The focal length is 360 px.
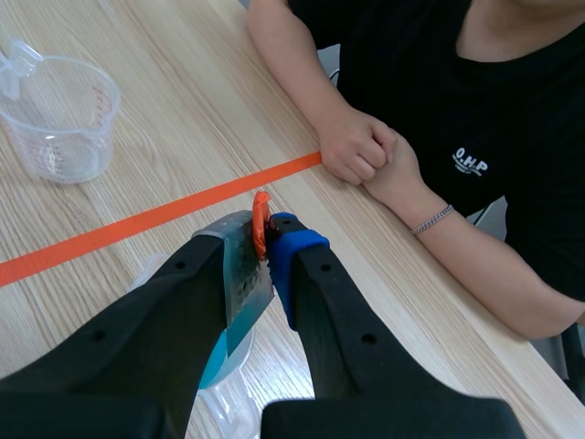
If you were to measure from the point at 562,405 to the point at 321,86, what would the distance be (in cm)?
53.8

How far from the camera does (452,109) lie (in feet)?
1.60

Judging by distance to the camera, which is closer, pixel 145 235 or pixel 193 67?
pixel 145 235

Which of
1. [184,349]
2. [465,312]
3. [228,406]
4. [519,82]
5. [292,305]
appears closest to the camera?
[184,349]

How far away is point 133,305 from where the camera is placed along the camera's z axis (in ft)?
0.24

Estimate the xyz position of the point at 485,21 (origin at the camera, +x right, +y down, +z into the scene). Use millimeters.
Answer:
(231, -241, 434)

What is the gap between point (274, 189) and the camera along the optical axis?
1.484ft

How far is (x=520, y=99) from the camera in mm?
439

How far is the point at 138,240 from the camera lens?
34.8cm

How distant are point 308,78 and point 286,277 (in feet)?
1.56

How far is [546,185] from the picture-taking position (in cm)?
44.9

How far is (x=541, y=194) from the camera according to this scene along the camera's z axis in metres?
0.45

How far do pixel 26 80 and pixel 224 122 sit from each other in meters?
0.22

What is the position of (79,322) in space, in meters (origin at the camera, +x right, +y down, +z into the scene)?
(-0.180, 0.087, 0.292)

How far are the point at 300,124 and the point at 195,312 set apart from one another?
48.0 cm

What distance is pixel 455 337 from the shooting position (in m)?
0.45

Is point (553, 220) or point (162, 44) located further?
point (162, 44)

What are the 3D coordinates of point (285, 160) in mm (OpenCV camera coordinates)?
(-17, -77, 487)

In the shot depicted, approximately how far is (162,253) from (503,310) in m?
0.44

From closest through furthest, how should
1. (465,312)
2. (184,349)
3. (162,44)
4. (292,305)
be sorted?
1. (184,349)
2. (292,305)
3. (465,312)
4. (162,44)

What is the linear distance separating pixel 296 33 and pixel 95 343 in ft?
1.86

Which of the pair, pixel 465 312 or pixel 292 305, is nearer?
pixel 292 305

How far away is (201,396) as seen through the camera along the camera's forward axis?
30.0cm
